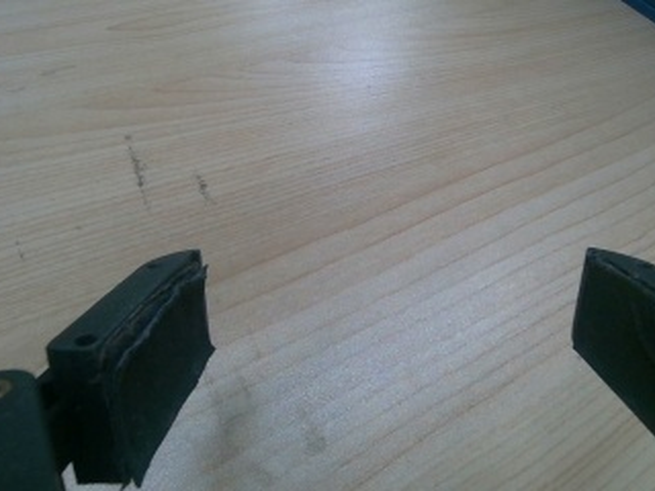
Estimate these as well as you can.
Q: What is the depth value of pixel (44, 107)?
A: 189 mm
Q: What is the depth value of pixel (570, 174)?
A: 190 mm
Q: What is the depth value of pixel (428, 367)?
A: 138 mm
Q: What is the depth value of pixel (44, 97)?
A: 192 mm
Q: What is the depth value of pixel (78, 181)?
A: 168 mm
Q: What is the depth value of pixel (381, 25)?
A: 244 mm
